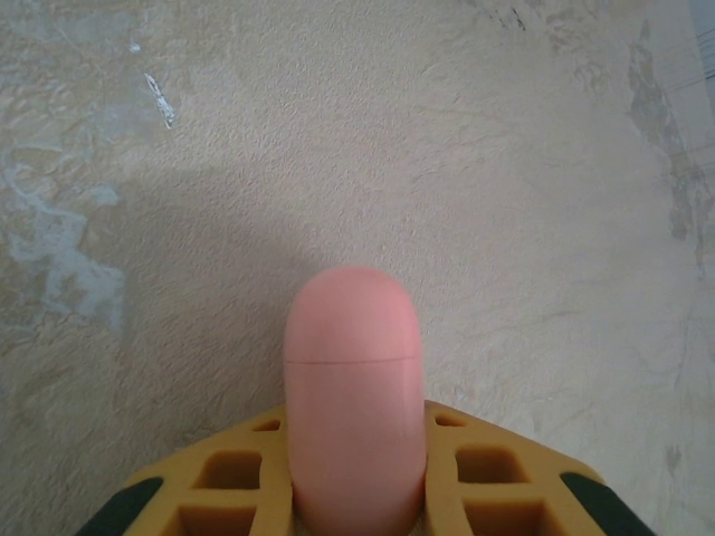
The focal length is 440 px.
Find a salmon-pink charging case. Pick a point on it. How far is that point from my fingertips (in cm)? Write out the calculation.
Where the fingertips would meet: at (362, 430), depth: about 9.3 cm
Salmon-pink charging case: at (353, 348), depth: about 6.0 cm
Forward = object depth - fingertip depth = 6.0 - 9.3 = -3.3 cm
Right of the fingertips: about -0.2 cm
Down from the fingertips: about -2.3 cm
Straight-line distance = sqrt(forward^2 + right^2 + down^2) = sqrt((-3.3)^2 + (-0.2)^2 + (-2.3)^2) = 4.0 cm
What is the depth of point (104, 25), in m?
0.09
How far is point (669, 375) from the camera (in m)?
0.27
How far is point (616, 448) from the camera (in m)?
0.21
